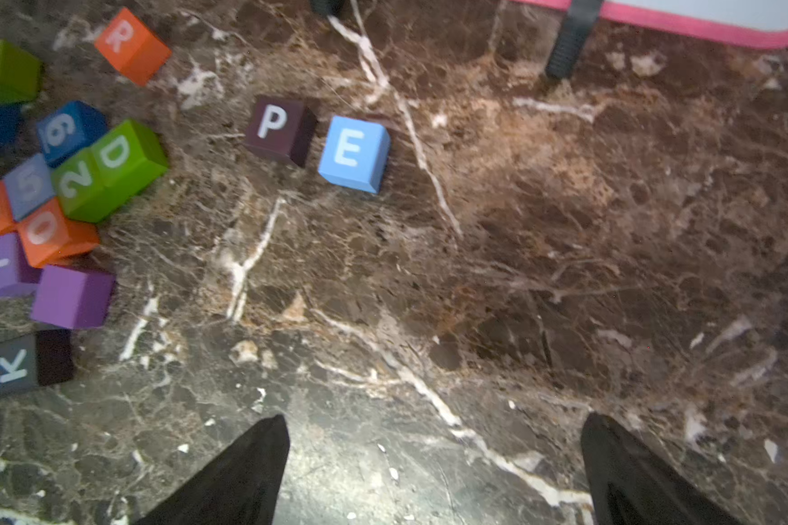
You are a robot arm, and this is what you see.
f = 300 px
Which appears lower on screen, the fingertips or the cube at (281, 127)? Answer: The fingertips are lower in the frame.
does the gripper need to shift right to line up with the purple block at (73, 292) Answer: No.
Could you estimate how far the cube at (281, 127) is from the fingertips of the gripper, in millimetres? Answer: I'd put it at 159 millimetres.
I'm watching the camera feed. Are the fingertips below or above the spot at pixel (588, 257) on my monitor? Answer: In the picture, the fingertips are below the spot at pixel (588, 257).
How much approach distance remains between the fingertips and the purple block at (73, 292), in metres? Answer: 0.081 metres from the fingertips.
